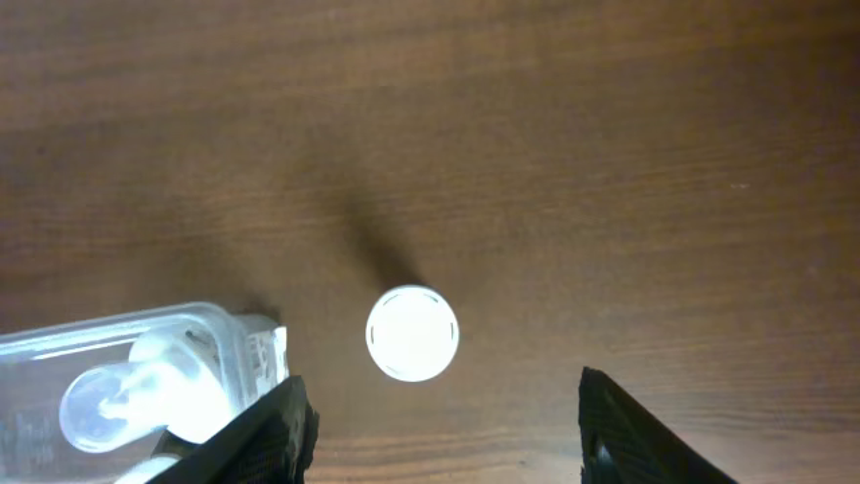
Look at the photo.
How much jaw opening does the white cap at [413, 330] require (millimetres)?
Looks like 34mm.
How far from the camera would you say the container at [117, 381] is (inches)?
I'd estimate 6.6in.
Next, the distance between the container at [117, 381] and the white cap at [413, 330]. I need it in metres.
That's roughly 0.118m.
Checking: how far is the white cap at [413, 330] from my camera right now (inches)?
It's about 6.4in away.
